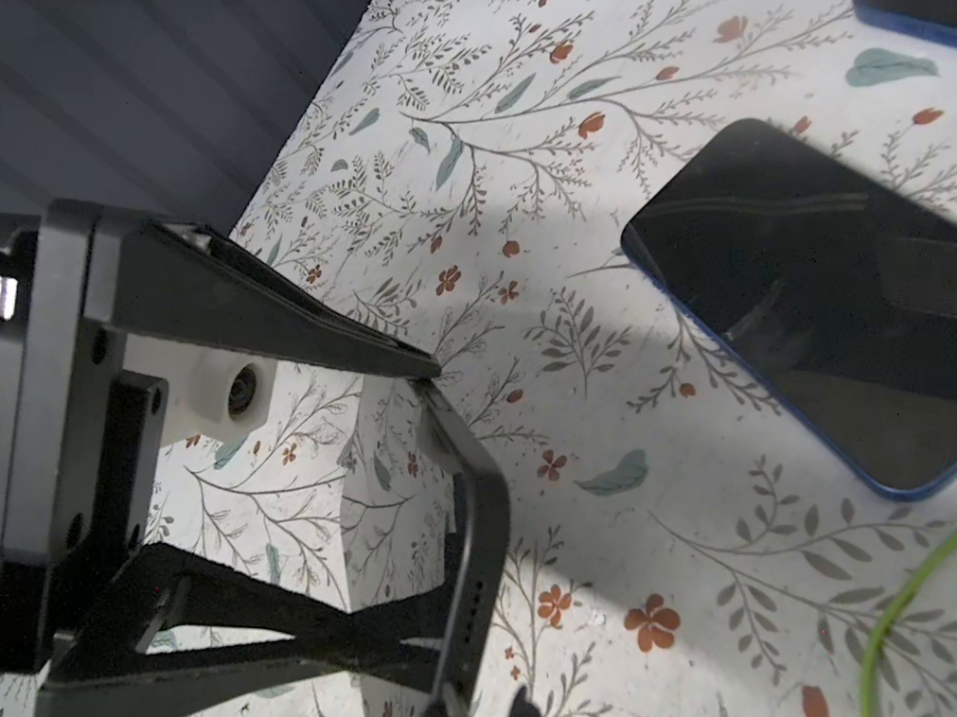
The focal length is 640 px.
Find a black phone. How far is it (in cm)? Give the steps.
Position in the image: (905, 334)
Edges: (771, 390), (934, 213)
Span in pixels = sqrt((934 - 771)^2 + (390 - 213)^2) = 241 px
Actual span ≈ 7.3 cm
Distance = focal length * actual span / span in pixels = 640 * 7.3 / 241 = 19.4 cm
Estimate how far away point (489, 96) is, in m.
0.404
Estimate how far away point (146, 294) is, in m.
0.119
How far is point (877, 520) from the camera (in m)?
0.180
